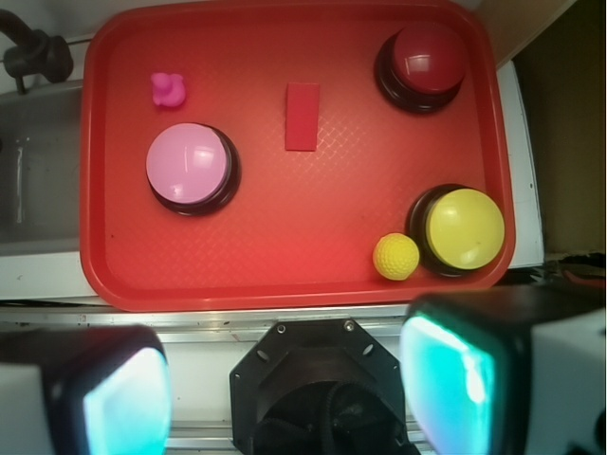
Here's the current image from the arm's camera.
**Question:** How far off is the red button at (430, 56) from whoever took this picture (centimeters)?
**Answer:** 26.6 cm

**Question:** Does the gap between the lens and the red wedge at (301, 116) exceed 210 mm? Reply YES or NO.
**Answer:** YES

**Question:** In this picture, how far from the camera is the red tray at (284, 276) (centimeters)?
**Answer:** 28.9 cm

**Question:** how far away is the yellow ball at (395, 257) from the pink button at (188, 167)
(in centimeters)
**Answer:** 19.0 cm

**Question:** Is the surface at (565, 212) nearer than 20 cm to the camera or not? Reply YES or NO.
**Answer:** NO

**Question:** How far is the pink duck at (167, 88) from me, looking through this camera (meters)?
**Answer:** 0.282 m

